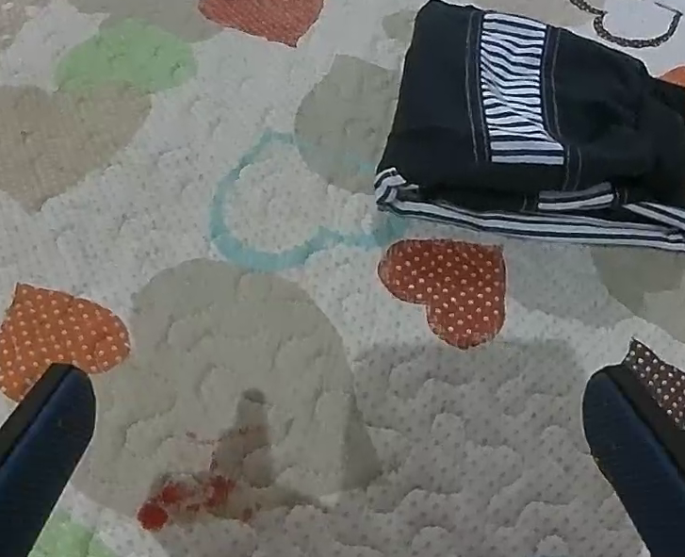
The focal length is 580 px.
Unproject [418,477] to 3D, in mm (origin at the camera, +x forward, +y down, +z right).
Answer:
(205, 74, 28)

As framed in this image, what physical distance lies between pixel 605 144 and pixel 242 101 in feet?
0.65

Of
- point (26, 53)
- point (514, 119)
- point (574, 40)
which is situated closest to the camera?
point (514, 119)

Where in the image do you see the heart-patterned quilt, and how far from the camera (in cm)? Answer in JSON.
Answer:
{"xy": [176, 94], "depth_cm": 31.7}

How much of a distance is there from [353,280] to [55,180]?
162mm

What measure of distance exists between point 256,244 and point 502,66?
158mm

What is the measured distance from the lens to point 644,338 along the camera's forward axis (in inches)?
9.71

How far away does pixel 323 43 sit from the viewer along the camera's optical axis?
0.36 metres

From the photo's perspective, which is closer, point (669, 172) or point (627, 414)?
point (627, 414)

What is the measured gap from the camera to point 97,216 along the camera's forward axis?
260mm

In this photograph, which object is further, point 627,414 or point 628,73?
point 628,73

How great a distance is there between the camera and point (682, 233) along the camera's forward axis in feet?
0.90

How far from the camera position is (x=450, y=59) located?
27.9cm

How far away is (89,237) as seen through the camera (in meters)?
0.25

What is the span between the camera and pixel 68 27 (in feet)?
1.15

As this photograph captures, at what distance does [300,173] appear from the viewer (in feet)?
0.94

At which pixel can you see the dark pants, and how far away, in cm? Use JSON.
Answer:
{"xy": [544, 132], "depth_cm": 24.6}

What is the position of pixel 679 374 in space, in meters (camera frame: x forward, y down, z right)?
(0.236, 0.050, 0.156)

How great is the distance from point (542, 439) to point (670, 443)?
141mm
